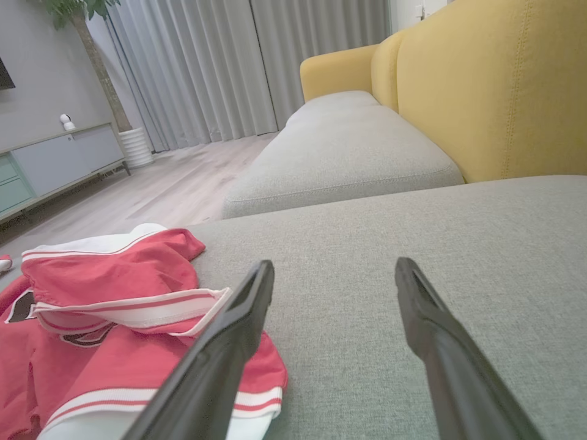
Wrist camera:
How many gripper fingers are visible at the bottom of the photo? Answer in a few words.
Two gripper fingers
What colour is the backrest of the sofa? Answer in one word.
Yellow
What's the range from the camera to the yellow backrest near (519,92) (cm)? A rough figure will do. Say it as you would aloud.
forty-seven centimetres
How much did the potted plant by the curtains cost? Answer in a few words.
Can't tell from the photo
